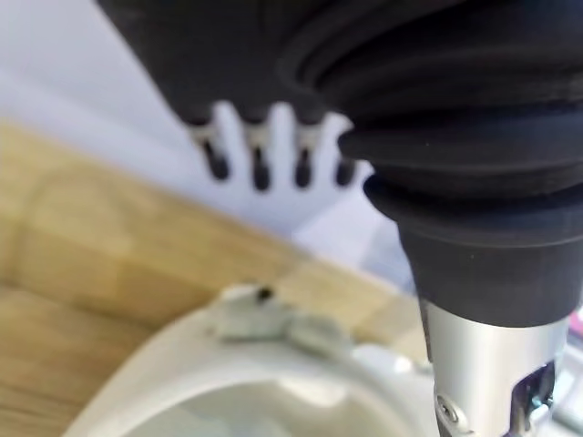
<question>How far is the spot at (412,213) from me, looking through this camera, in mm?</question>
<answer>About 74 mm</answer>
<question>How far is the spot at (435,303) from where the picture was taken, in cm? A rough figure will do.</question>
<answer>About 10 cm</answer>
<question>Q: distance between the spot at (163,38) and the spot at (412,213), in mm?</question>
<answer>About 77 mm</answer>
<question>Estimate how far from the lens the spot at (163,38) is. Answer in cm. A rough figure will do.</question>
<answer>About 7 cm</answer>
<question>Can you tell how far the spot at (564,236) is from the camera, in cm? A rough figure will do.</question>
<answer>About 6 cm</answer>
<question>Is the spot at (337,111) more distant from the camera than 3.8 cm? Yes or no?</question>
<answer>Yes</answer>
